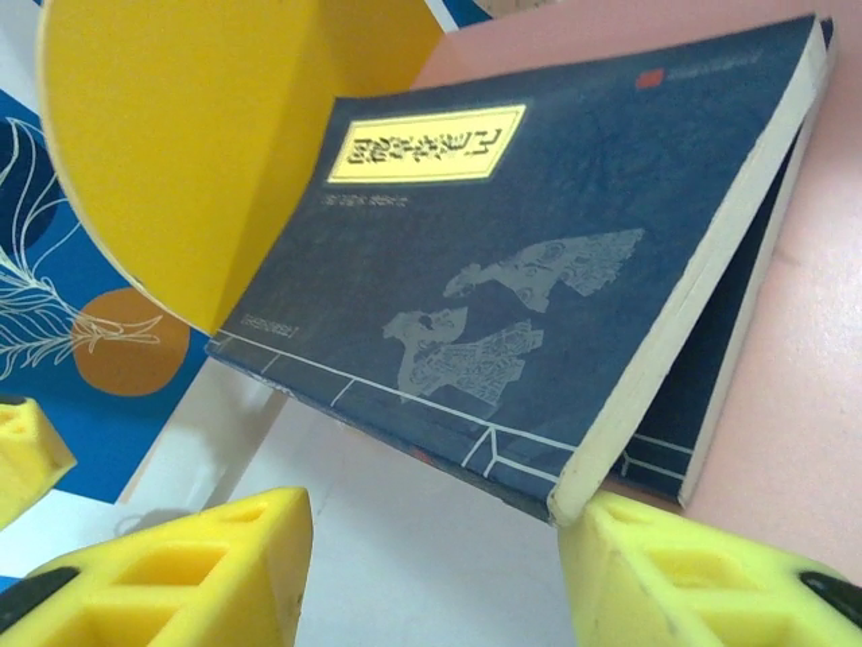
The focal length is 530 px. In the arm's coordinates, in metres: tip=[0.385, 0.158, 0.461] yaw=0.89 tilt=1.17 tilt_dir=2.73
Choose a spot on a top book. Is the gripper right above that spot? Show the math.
Top book: pixel (539, 256)
Where the gripper would land: (448, 519)
Error right in the image ≈ 0.024 m
Error up in the image ≈ 0.054 m
Image right, in the arm's axes = (cos(yaw), sin(yaw)) = (cos(0.89), sin(0.89)) = (0.629, 0.777)
Image up, in the arm's axes = (-sin(yaw), cos(yaw)) = (-0.777, 0.629)
Move = error right × image right + error up × image up = 0.024 × (0.629, 0.777) + 0.054 × (-0.777, 0.629) = (-0.027, 0.053) m
Target = tip + move = (0.385, 0.158) + (-0.027, 0.053) = (0.358, 0.211) m
Distance to move = √((-0.027)² + 0.053²) = 0.059 m
Lined up (within 0.02 m)? 0.059 ≥ 0.02, so no
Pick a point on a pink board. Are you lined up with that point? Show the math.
Pink board: pixel (808, 405)
Where the gripper would land: (448, 519)
Error right in the image ≈ 0.063 m
Error up in the image ≈ 0.022 m
Image right, in the arm's axes = (cos(yaw), sin(yaw)) = (cos(0.89), sin(0.89)) = (0.629, 0.777)
Image up, in the arm's axes = (-sin(yaw), cos(yaw)) = (-0.777, 0.629)
Move = error right × image right + error up × image up = 0.063 × (0.629, 0.777) + 0.022 × (-0.777, 0.629) = (0.023, 0.063) m
Target = tip + move = (0.385, 0.158) + (0.023, 0.063) = (0.408, 0.221) m
Distance to move = √(0.023² + 0.063²) = 0.067 m
Lined up (within 0.02 m)? 0.067 ≥ 0.02, so no
